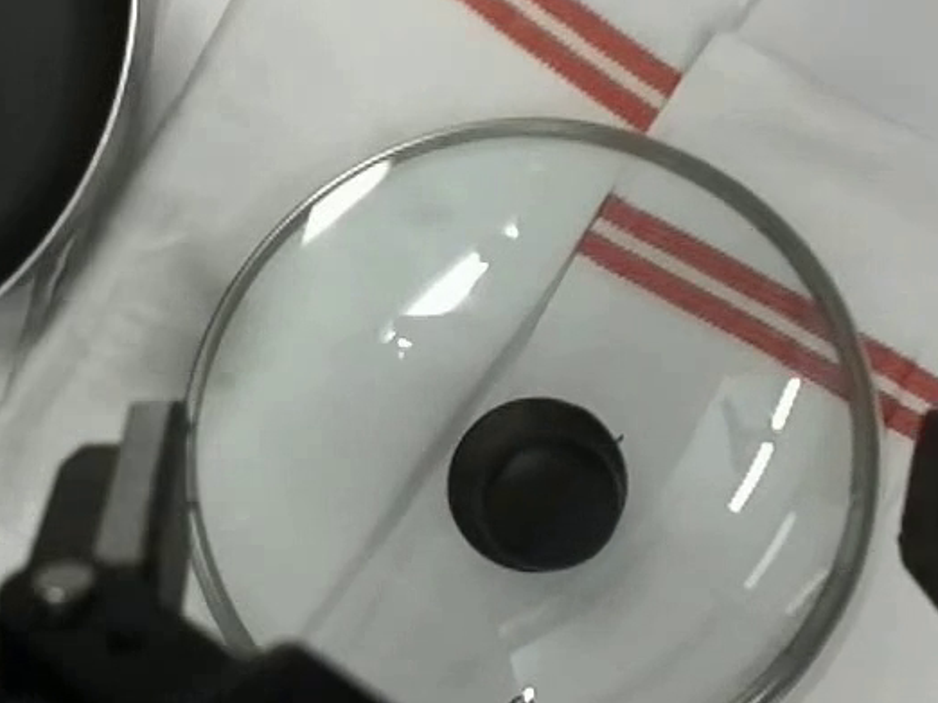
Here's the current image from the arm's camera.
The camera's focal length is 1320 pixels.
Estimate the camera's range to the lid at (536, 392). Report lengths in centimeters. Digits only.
48.2
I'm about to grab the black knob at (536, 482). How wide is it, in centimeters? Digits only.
5.9
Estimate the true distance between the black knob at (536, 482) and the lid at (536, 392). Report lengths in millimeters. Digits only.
46
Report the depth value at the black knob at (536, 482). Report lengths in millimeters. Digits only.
446
